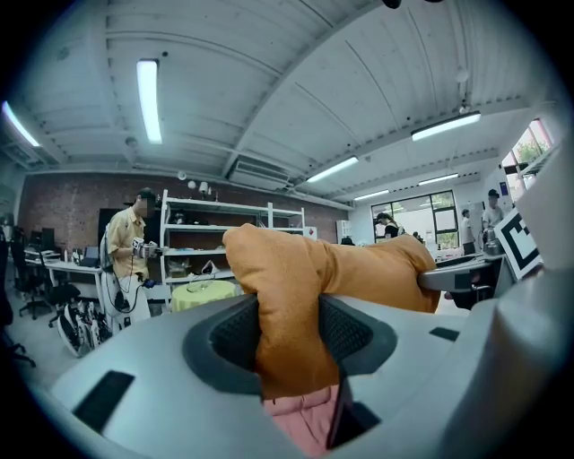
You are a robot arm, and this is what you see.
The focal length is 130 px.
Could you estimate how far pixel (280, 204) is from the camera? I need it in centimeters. 384.0 cm
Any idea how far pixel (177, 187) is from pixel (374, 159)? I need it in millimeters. 4379 mm
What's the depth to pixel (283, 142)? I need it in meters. 2.190 m
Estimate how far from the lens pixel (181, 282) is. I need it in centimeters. 171.8 cm
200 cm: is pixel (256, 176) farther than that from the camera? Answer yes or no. yes
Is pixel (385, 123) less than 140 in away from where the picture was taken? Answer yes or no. yes
